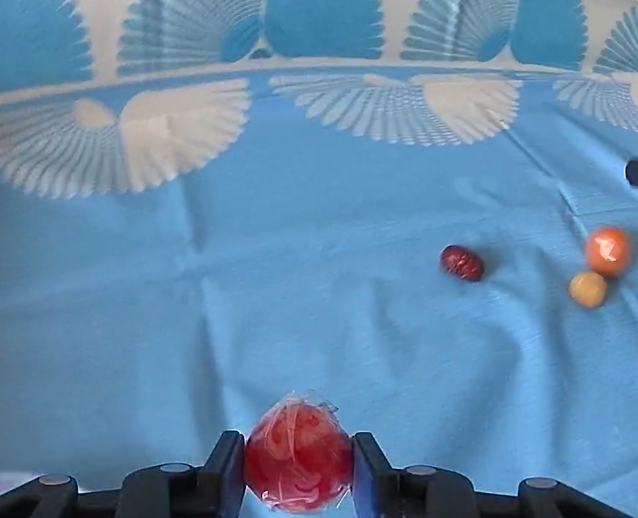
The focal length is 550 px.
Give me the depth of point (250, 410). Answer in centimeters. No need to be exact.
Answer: 30 centimeters
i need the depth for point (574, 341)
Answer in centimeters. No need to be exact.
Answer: 35 centimeters
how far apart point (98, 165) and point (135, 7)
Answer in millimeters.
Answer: 162 millimeters
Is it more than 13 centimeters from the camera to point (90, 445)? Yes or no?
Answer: yes
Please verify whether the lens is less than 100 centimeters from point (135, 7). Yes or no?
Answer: yes
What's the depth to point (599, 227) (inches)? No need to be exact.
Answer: 16 inches
